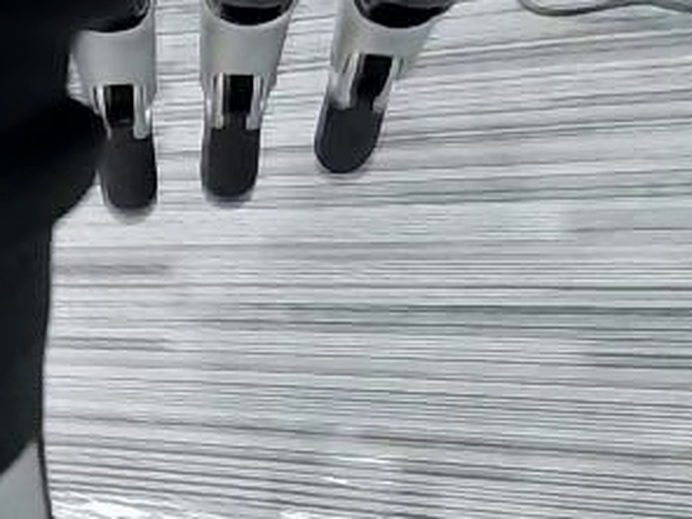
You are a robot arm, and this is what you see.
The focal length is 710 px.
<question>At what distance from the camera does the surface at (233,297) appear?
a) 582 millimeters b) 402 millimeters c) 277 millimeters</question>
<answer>a</answer>
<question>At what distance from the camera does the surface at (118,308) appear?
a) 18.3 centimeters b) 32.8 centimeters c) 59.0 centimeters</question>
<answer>c</answer>
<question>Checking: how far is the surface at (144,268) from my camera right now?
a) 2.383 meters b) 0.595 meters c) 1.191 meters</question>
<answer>b</answer>
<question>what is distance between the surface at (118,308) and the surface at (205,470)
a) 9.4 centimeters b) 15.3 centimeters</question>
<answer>b</answer>
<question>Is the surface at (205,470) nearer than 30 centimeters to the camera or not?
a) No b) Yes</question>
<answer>a</answer>
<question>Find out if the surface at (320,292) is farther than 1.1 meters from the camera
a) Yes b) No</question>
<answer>b</answer>
